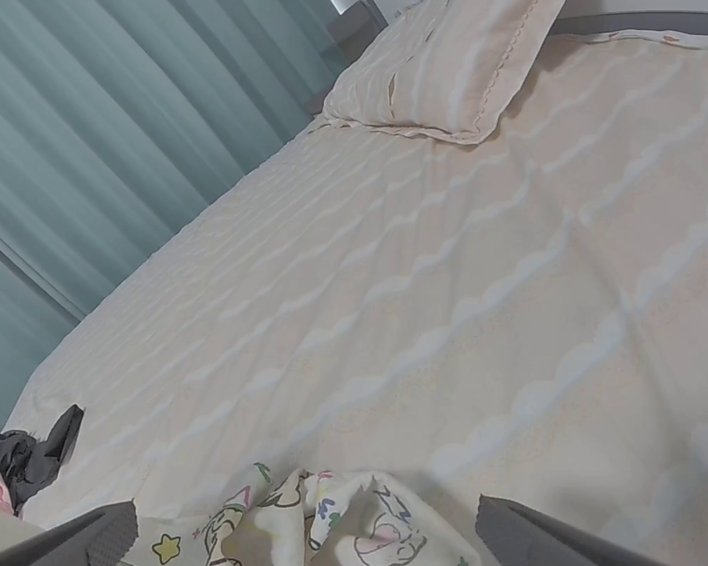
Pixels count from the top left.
<question>Pixel (168, 386) is how far from pixel (226, 449)? In cm, please. Just the number.</question>
<answer>17.9</answer>
<question>Would pixel (164, 257) be more than 220 centimetres from the camera in this shot?</question>
<answer>No.</answer>
<question>Camera distance of pixel (226, 449)? In cm, please. Just the number.</question>
<answer>25.6</answer>
<question>Which is nearest the camera out of pixel (168, 386) and pixel (504, 186)?</question>
<answer>pixel (504, 186)</answer>
<question>Is pixel (260, 1) more distant from the camera than 200 centimetres?</question>
<answer>No.</answer>
<question>For my depth test, please say which of pixel (409, 414) and pixel (490, 255) is the farther object.</question>
<answer>pixel (490, 255)</answer>
